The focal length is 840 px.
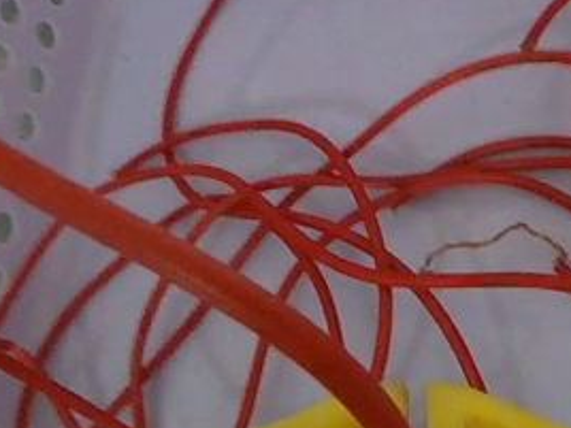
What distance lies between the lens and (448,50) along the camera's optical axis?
0.220 metres

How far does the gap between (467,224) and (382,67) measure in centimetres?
5.2

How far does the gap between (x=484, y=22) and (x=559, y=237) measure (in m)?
0.063

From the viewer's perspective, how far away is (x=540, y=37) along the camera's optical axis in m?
0.210

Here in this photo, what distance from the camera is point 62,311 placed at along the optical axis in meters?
0.242

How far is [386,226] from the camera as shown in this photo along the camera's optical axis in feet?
0.701

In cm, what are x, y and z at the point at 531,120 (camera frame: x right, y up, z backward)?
(6.2, 2.4, -20.5)

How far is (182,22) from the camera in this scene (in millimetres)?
261

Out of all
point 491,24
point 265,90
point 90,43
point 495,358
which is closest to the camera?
point 495,358

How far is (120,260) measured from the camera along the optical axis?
242 millimetres

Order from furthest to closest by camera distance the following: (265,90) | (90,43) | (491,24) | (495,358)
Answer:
(90,43) → (265,90) → (491,24) → (495,358)

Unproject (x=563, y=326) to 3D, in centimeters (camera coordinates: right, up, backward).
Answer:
(6.4, -2.7, -19.0)

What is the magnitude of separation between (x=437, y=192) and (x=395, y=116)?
0.025m

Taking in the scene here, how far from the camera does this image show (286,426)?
8.3 cm

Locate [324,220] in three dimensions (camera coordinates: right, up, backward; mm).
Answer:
(10, -1, -210)

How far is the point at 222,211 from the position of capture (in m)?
0.221

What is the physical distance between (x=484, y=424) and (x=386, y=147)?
14.2 centimetres

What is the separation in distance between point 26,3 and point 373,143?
4.24 inches

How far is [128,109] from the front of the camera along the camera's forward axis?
10.16 inches

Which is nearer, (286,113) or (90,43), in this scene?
(286,113)

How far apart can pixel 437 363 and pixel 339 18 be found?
101mm

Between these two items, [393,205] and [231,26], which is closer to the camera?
[393,205]
